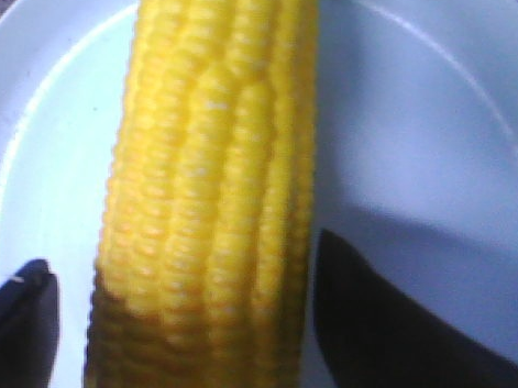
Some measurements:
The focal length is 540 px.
Question: What vertical offset, in the gripper frame, lies between the plate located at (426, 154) and the gripper's approach axis?
Answer: up by 2.2 centimeters

Question: If you want to line up with the plate, is it a left or a right move?
Answer: right

Question: How far must you still advance to be level with the plate?
Answer: 2.7 centimeters

